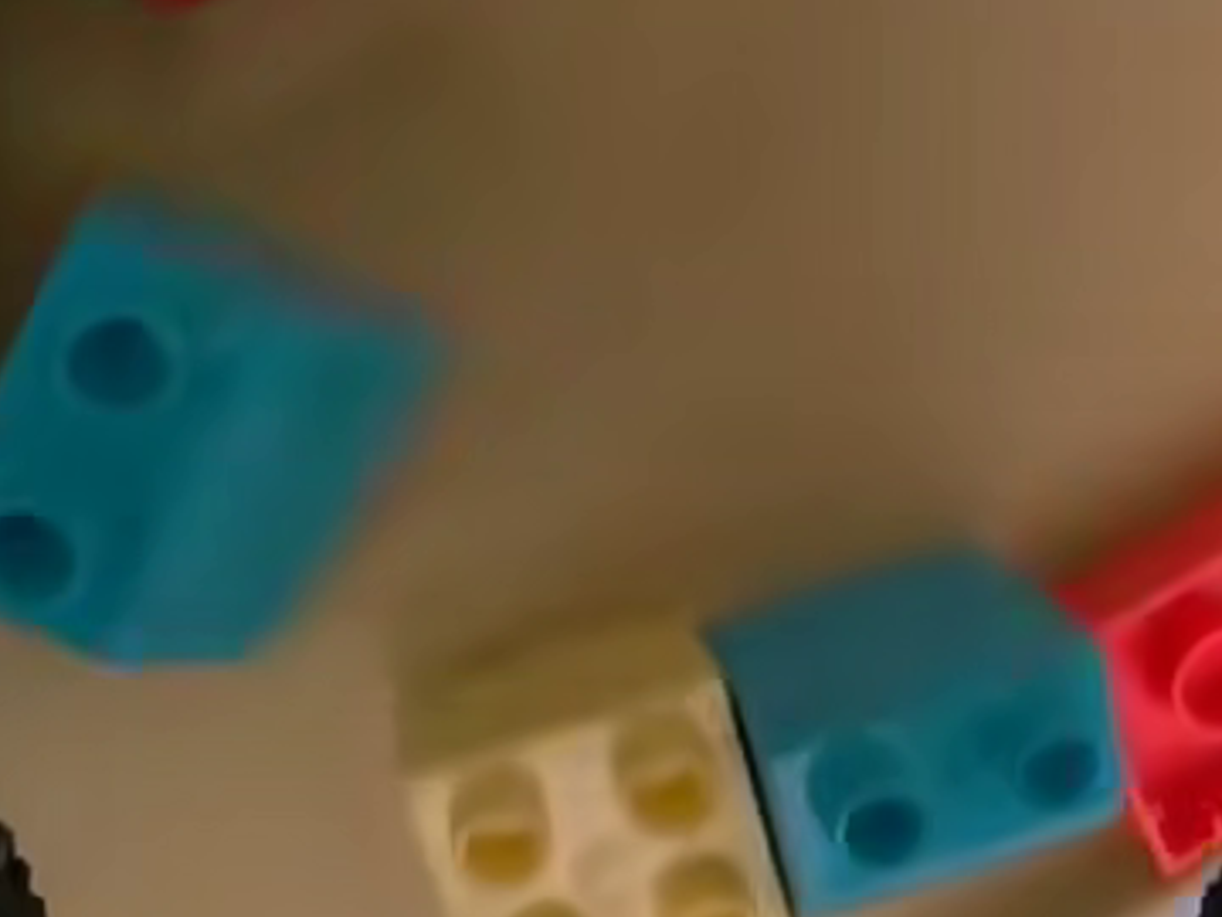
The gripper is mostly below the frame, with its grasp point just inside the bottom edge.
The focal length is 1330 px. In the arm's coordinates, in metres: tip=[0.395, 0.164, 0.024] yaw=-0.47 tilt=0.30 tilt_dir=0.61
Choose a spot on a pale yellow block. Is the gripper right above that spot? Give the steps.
Pale yellow block: at (588, 823)
Spot straight below the gripper: (562, 717)
Gap right in the image ≈ 0.002 m
Gap up in the image ≈ -0.010 m
Image right, in the arm's axes = (cos(yaw), sin(yaw)) = (cos(-0.47), sin(-0.47)) = (0.892, -0.453)
Image up, in the arm's axes = (-sin(yaw), cos(yaw)) = (0.453, 0.892)
Move = gap right × image right + gap up × image up = 0.002 × (0.892, -0.453) + (-0.010) × (0.453, 0.892) = (-0.003, -0.010) m
Target = tip + move = (0.395, 0.164) + (-0.003, -0.010) = (0.392, 0.154) m
Length of the move = √((-0.003)² + (-0.010)²) = 0.010 m
Lined up (within 0.02 m)? 0.010 < 0.02, so yes
